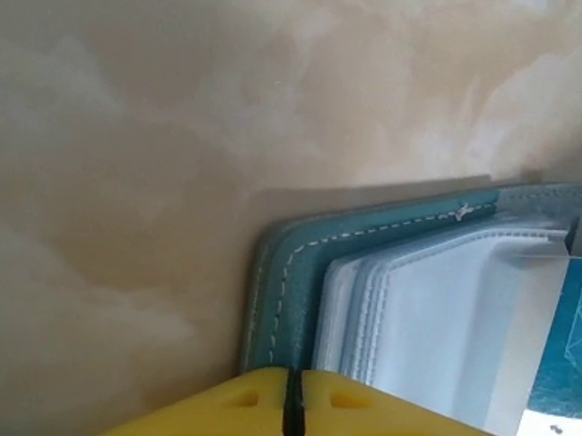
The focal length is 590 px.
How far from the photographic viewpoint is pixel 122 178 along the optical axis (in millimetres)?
70

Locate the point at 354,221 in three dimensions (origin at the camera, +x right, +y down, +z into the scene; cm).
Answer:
(1.0, 0.0, 9.4)

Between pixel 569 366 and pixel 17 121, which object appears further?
pixel 569 366

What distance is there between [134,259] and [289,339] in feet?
0.095

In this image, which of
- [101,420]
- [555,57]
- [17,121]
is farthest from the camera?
[555,57]

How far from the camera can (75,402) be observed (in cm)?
7.8

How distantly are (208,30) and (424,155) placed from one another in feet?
0.162

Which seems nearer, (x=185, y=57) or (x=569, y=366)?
(x=185, y=57)

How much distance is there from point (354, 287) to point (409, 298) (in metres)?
0.014

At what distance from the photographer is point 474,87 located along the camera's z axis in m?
0.106

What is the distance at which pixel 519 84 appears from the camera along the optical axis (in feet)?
0.375

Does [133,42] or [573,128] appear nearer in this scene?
[133,42]

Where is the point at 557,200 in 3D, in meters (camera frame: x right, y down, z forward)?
(0.058, -0.004, 0.129)

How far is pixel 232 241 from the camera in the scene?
0.277 feet

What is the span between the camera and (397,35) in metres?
0.089

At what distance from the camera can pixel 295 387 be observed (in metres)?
0.084

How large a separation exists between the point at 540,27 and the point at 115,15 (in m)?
0.085

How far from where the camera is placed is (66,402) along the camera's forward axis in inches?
3.04

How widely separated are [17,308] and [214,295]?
0.027 meters

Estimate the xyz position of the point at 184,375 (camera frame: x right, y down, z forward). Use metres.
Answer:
(-0.016, 0.023, 0.088)

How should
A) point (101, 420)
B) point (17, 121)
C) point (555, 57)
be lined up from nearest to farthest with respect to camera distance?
point (17, 121)
point (101, 420)
point (555, 57)

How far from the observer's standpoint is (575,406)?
0.135m

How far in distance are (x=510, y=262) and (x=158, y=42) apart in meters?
0.083
